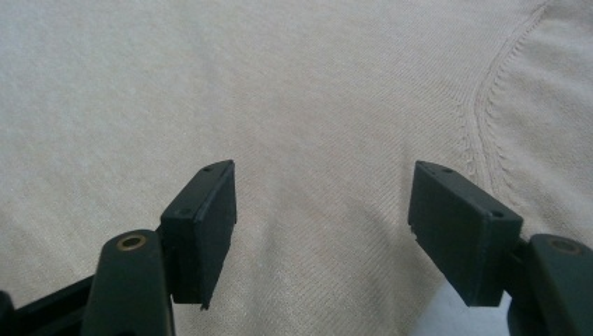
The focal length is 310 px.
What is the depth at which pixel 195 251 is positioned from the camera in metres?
0.07

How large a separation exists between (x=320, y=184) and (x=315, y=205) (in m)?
0.01

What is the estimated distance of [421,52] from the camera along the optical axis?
0.586 ft

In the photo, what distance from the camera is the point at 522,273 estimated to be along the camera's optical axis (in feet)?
0.20

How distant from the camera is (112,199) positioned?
0.13 meters

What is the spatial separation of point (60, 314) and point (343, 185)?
10.1 cm

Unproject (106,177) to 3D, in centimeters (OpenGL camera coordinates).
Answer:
(-8.6, -0.4, -13.8)

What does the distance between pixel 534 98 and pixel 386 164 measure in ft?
0.29

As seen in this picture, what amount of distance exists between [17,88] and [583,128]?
29.6cm

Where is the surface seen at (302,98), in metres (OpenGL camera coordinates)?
(0.004, 0.036, -0.161)

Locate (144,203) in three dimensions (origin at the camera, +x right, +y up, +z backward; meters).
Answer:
(-0.065, -0.016, -0.130)

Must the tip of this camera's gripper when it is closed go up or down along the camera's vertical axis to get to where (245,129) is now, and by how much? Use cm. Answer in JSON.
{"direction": "up", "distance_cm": 2.5}

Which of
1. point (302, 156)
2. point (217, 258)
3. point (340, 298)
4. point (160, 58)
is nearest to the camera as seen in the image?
point (217, 258)

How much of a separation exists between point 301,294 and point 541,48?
0.19 metres

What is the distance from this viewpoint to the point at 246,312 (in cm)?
10.6

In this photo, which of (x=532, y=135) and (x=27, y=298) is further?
(x=532, y=135)

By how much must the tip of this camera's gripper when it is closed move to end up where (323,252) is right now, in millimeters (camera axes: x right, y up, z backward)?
(2, -26, -5)

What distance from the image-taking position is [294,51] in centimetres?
18.3

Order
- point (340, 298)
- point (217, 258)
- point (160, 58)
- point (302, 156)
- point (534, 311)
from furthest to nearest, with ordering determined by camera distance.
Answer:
point (160, 58) → point (302, 156) → point (340, 298) → point (217, 258) → point (534, 311)

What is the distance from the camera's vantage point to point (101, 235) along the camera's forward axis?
0.12 m

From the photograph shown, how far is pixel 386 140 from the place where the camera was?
0.475ft

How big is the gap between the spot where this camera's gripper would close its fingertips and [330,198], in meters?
0.02

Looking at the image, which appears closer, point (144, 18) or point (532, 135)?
point (532, 135)

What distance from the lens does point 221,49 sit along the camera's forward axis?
18.5 centimetres

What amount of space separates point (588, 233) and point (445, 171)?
0.08 m

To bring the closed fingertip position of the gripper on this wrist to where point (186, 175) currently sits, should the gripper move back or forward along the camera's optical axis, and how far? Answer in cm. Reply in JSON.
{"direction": "forward", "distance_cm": 2.5}

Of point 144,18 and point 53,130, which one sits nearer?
point 53,130
